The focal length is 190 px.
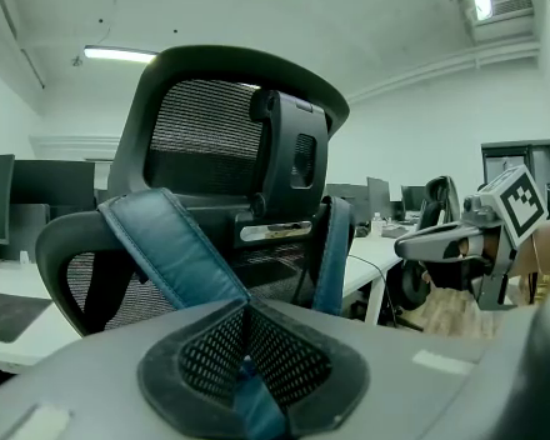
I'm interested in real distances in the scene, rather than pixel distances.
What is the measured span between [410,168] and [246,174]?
2846 millimetres

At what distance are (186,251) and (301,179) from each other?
0.404 feet

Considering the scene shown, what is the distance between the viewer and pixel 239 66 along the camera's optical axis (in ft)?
0.449

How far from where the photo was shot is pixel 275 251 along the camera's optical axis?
21.6 centimetres

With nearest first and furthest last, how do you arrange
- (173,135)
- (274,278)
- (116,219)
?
(116,219), (173,135), (274,278)

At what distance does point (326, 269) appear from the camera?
257 millimetres

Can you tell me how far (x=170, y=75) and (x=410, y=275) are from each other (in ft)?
4.652

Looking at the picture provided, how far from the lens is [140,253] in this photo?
0.410 ft

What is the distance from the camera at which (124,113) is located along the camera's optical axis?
1921mm

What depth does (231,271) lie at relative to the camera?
0.174 meters

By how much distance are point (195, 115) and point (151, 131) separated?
5.0cm

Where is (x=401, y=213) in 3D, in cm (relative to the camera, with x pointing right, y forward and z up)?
(146.8, 203.1, 6.6)

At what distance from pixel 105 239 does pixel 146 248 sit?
0.149ft

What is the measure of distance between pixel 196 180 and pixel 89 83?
3328 mm

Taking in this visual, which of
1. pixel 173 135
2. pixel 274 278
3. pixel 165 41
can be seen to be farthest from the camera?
pixel 165 41

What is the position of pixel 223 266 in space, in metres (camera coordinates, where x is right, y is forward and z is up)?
(-0.047, 0.166, -0.044)

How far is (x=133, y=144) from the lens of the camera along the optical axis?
156mm

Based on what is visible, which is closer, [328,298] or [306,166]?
[306,166]

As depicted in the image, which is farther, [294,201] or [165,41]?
[165,41]

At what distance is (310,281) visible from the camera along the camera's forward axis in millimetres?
261

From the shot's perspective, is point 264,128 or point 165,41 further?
point 165,41

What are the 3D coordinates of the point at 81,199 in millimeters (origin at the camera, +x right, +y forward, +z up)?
(-913, 619, 90)

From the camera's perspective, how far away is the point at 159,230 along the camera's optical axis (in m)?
0.136
